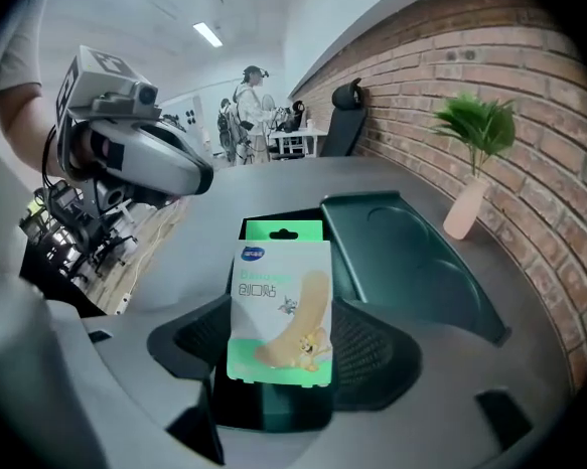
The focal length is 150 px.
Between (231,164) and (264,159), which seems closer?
(264,159)

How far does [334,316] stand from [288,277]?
0.121 ft

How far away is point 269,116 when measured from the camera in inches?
57.47

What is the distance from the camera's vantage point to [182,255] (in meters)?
0.245

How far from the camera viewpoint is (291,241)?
102 millimetres

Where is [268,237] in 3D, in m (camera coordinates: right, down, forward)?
(-0.019, 0.002, 0.110)

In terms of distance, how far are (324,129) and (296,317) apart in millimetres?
1922

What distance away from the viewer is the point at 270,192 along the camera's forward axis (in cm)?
41.9

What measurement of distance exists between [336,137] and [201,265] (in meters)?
1.061

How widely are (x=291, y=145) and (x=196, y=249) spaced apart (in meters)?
1.683

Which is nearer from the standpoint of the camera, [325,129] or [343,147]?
[343,147]

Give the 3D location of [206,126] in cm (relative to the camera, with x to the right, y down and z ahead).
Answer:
(-277.2, -348.6, 371.9)

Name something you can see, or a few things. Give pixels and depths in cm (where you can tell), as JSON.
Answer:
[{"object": "green bandage box", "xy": [281, 316], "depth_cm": 8.8}, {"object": "dark green open box", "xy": [396, 254], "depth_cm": 14.5}, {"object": "pale vase", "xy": [464, 210]}]

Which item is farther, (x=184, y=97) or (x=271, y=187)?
(x=184, y=97)

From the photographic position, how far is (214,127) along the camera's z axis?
3.758 m

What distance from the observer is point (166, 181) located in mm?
73

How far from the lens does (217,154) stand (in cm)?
428.4

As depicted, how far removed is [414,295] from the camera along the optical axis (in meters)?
0.111
